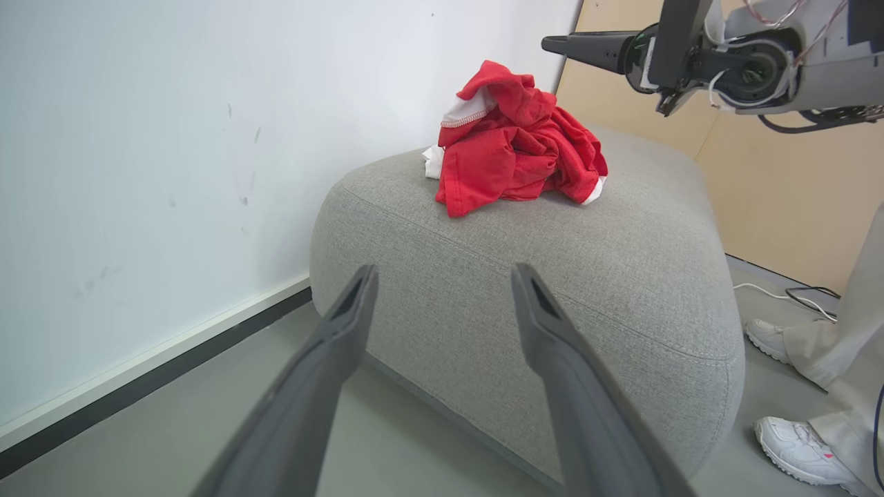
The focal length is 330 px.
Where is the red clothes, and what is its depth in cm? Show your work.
Pixel: (514, 151)
Edges: (505, 66), (519, 200)
Apparent size = sqrt((519 - 505)**2 + (200 - 66)**2) = 135 px
Actual size ~ 15.2 cm
Depth = focal length * actual size / apparent size = 330 * 15.2 / 135 = 37.2 cm
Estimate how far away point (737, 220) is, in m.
1.253
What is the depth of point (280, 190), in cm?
53.2
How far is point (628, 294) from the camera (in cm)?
33.5
